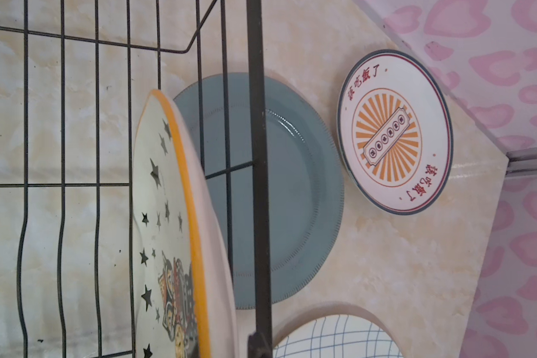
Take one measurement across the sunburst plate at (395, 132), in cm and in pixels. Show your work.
Physical span ~ 20.0 cm
Edge pixels: (383, 50), (405, 214)
Span in the image = sqrt((405 - 383)**2 + (214 - 50)**2) = 165 px
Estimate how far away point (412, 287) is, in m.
0.39
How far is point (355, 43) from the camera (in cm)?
38.5
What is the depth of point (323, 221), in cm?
31.9
